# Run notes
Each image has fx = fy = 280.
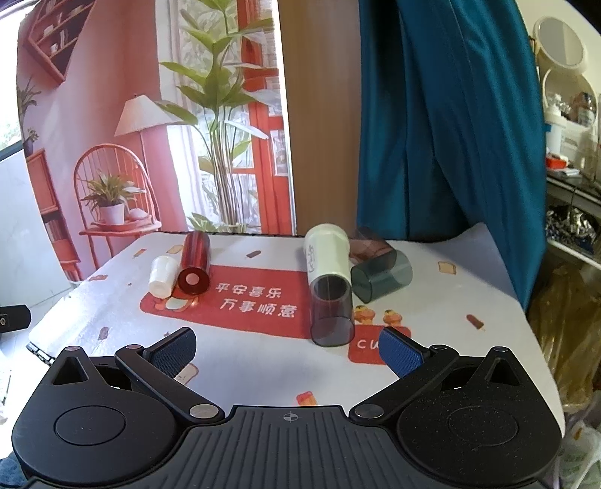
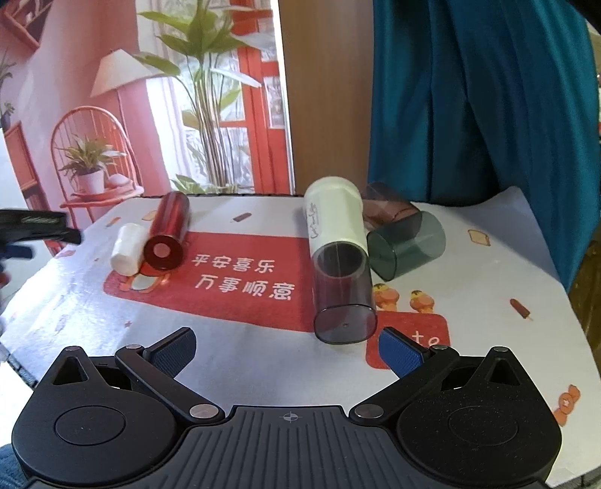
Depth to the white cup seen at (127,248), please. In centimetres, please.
Around 37.9 cm
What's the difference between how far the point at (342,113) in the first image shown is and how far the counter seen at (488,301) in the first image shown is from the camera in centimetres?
Around 17.3 cm
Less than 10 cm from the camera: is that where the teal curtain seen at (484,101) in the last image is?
No
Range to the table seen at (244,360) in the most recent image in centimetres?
Around 26.9 cm
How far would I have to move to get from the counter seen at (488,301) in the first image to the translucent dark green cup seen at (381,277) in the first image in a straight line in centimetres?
Around 22.1 cm
